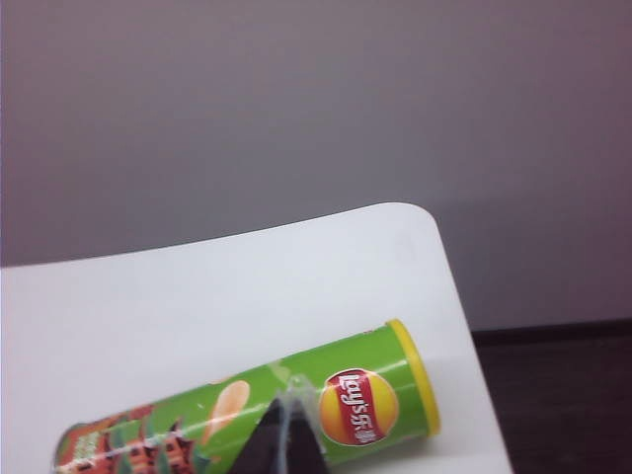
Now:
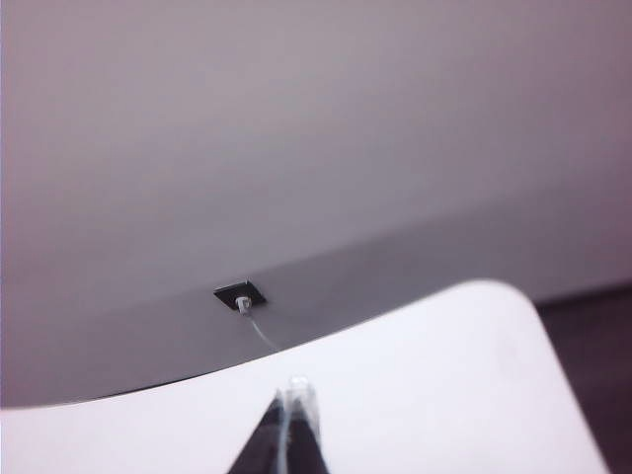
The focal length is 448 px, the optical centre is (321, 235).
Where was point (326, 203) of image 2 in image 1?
[277, 177]
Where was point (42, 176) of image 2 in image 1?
[12, 86]
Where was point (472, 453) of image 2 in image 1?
[359, 308]
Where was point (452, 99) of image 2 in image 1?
[404, 94]
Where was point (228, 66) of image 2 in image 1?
[215, 15]
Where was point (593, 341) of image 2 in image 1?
[503, 376]
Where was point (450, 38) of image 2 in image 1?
[409, 35]
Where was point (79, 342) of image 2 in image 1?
out of view
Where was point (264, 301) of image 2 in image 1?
hidden
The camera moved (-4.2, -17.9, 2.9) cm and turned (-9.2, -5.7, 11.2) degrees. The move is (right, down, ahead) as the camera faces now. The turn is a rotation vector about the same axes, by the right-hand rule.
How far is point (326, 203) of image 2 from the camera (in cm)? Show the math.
In image 1: (277, 177)
Lens distortion: small
Corrected for the turn = (277, 177) rotated by (9.2, 5.7, -11.2) degrees = (303, 108)
Parallax in y = 108 - 203 = -95 px
Pixels from centre = 108 - 235 = -127 px
Depth = (focal length * move down - pixels from centre * move ahead) / parallax = (448 * (-17.9) - (-127) * 2.9) / (-95) = (-8019.2 - (-368.3)) / (-95) = -7650.9 / (-95) = 80.5 cm
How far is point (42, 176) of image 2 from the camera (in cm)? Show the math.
In image 1: (12, 86)
Lens distortion: small
Corrected for the turn = (12, 86) rotated by (9.2, 5.7, -11.2) degrees = (30, 74)
Parallax in y = 74 - 176 = -102 px
Pixels from centre = 74 - 235 = -161 px
Depth = (focal length * move down - pixels from centre * move ahead) / parallax = (448 * (-17.9) - (-161) * 2.9) / (-102) = (-8019.2 - (-466.9)) / (-102) = -7552.3 / (-102) = 74.0 cm
